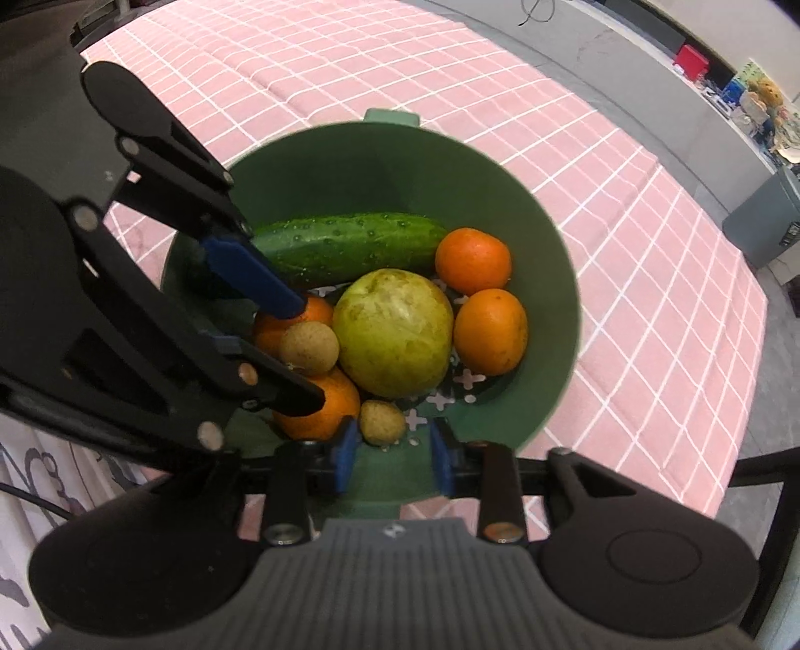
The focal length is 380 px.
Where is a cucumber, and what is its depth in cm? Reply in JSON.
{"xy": [312, 251], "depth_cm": 17.5}
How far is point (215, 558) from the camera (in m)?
0.044
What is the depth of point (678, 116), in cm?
96.3
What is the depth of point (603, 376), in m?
0.244
